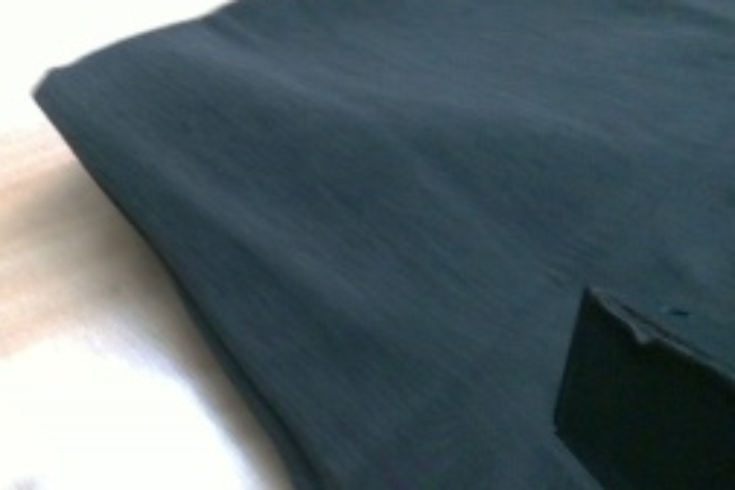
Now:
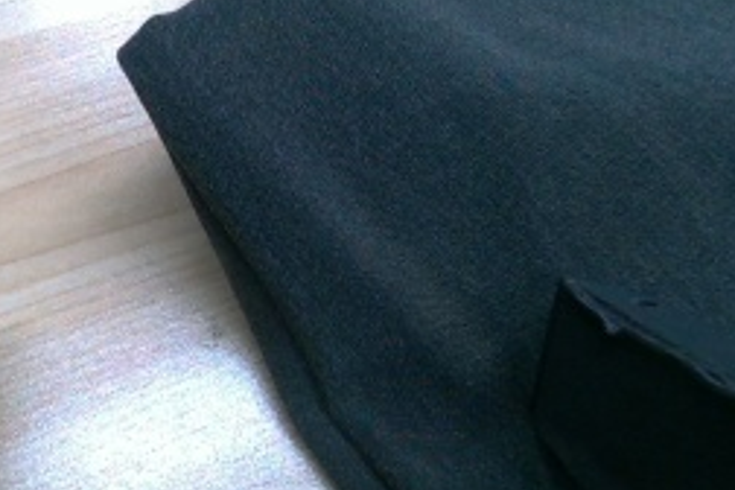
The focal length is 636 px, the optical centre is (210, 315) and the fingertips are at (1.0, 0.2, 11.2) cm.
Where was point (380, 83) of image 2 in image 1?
[226, 109]
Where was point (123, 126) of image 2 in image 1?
[46, 156]
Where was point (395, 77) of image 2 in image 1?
[236, 105]
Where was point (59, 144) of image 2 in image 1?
[2, 170]
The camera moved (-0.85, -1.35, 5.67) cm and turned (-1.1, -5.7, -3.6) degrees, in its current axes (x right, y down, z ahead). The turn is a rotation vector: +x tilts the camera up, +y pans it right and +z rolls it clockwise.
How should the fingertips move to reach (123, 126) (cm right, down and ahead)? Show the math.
In image 1: (46, 156)
Lens distortion: small
Without the rotation = (46, 156) rotated by (1.1, 5.7, 3.6) degrees = (122, 138)
Parallax in y = 138 − 126 = 12 px
Pixels from centre = 138 − 315 = -177 px
Depth = (focal length × move down − pixels from centre × move ahead) ÷ parallax = (636 × (-1.35) − (-177) × 5.67) ÷ 12 = (-858.6 − (-1003.59)) ÷ 12 = 144.99 ÷ 12 = 12.1 cm
Right of the camera = (x − centre x) × depth ÷ focal length = (123 − 210) × 12.1 ÷ 636 = -1.7 cm
Down from the camera = (y − centre y) × depth ÷ focal length = (126 − 315) × 12.1 ÷ 636 = -3.6 cm
Offset = (right, down, depth) − fingertips = (-1.7, -3.6, 12.1) − (1.0, 0.2, 11.2) = (-2.7, -3.8, 0.9) cm
Between the fingers? no
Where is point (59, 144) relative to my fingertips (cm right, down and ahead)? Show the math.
In image 1: (2, 170)
Lens distortion: small, but the parallax is too slight for a reliable depth
Depth by eye ≈ 12.3 cm
Right of the camera = (x − centre x) × depth ÷ focal length = (59 − 210) × 12.3 ÷ 636 = -2.9 cm
Down from the camera = (y − centre y) × depth ÷ focal length = (144 − 315) × 12.3 ÷ 636 = -3.3 cm
Offset = (right, down, depth) − fingertips = (-2.9, -3.3, 12.3) − (1.0, 0.2, 11.2) = (-3.9, -3.5, 1.1) cm
Between the fingers? no
